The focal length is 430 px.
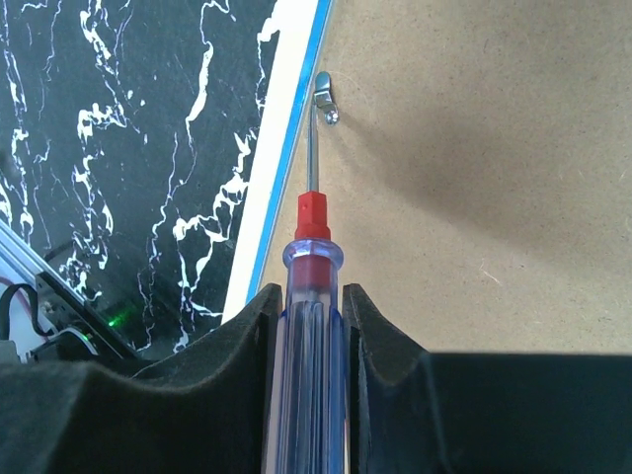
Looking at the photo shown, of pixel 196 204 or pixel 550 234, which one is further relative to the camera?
pixel 196 204

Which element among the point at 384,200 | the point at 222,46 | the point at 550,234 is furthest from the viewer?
the point at 222,46

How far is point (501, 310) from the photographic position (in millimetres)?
179

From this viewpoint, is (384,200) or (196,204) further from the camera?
(196,204)

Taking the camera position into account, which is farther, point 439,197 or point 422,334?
point 422,334

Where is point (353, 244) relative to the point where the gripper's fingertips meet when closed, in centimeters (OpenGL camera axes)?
(2.0, 1.5, -6.2)

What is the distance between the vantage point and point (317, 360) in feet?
0.40

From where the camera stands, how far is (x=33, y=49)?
0.32 meters

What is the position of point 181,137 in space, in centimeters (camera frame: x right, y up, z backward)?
(-8.2, 6.1, -26.5)

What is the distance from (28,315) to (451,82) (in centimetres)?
54.1

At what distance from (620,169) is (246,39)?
6.71 inches

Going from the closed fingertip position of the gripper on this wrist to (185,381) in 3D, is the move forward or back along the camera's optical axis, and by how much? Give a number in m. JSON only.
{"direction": "back", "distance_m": 0.085}

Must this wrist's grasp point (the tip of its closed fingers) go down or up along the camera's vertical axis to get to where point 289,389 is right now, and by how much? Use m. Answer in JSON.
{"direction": "down", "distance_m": 0.022}

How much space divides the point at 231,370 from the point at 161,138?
0.23 metres

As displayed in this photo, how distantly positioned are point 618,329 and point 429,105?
0.366 ft

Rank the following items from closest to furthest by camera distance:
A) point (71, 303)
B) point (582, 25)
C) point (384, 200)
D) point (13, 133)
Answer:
point (582, 25)
point (384, 200)
point (13, 133)
point (71, 303)

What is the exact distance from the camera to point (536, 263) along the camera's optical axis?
0.16 m

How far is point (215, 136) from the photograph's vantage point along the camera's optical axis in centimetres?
24.8

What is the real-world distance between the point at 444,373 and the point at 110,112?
31.3cm

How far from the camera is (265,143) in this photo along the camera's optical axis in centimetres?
22.7

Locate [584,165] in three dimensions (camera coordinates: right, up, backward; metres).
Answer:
(0.092, 0.024, -0.142)

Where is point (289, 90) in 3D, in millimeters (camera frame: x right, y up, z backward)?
(-12, 69, -202)

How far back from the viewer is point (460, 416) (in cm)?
3.2

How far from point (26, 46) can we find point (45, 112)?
1.83 inches

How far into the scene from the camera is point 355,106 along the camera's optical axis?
18.2cm

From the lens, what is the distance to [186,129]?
25.9cm

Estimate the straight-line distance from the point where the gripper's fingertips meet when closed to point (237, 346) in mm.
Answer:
62
